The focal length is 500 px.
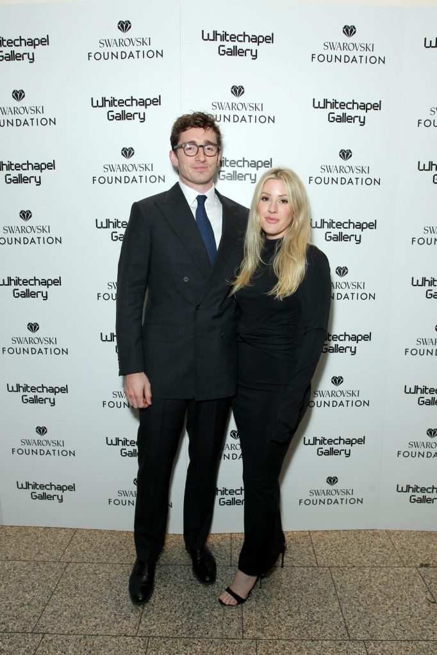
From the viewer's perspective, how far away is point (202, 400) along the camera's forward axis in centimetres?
231

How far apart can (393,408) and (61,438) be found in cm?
195

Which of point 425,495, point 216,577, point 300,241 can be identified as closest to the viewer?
point 300,241

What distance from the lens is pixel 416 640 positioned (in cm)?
212

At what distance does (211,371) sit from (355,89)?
1643 millimetres

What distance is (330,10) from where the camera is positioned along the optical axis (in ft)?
8.20

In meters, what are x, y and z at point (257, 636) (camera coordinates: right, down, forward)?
(0.17, 1.32, 2.13)

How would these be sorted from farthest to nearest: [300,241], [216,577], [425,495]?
1. [425,495]
2. [216,577]
3. [300,241]

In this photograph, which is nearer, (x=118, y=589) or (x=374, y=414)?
(x=118, y=589)

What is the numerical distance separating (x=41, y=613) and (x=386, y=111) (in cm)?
296

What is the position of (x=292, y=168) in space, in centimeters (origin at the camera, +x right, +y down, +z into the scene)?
(39, -84, 264)

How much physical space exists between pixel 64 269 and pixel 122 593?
5.50 ft

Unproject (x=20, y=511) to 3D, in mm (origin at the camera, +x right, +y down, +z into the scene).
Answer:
(-1201, 1114, 3020)

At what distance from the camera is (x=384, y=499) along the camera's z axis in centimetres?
298

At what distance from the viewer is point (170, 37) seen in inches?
98.2

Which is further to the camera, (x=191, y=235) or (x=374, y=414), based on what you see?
(x=374, y=414)

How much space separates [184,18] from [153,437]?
81.2 inches

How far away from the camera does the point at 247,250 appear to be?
2182 millimetres

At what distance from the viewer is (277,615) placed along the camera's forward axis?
7.39 feet

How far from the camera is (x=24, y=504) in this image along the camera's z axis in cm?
301

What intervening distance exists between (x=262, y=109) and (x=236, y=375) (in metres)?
1.38

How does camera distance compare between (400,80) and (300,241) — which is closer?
(300,241)

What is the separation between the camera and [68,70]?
255cm
